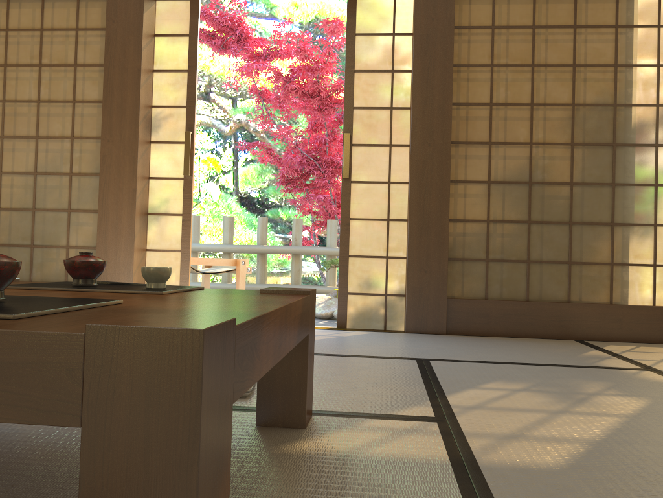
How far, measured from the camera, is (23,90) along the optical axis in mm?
3980

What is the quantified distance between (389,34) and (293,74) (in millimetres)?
2901

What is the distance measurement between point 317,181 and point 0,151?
381 cm

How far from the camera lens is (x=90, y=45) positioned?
155 inches

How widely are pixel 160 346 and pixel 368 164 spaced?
3354mm

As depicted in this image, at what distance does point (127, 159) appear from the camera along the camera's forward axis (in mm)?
3801

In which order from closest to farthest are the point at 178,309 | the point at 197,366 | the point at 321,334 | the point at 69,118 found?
the point at 197,366
the point at 178,309
the point at 321,334
the point at 69,118

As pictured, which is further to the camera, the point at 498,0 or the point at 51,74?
the point at 51,74

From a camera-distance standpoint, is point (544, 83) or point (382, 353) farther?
point (544, 83)

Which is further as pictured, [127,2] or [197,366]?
[127,2]

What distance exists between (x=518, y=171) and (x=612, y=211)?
2.05 ft

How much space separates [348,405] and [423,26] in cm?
275

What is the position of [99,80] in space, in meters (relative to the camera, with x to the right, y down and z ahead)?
(-1.59, -1.15, 3.93)

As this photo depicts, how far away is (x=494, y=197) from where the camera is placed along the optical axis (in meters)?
3.67

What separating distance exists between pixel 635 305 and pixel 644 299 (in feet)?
0.31

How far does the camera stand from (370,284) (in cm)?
384

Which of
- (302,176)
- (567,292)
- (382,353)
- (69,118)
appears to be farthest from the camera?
(302,176)

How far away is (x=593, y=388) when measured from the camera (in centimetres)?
207

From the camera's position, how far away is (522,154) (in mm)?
3661

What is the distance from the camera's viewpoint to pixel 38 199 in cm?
395

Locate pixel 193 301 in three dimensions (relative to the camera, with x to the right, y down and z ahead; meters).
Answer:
(-0.26, 0.10, 1.10)

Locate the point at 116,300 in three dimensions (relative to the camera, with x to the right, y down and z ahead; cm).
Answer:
(-37, 9, 99)

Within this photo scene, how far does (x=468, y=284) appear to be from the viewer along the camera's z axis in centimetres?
367
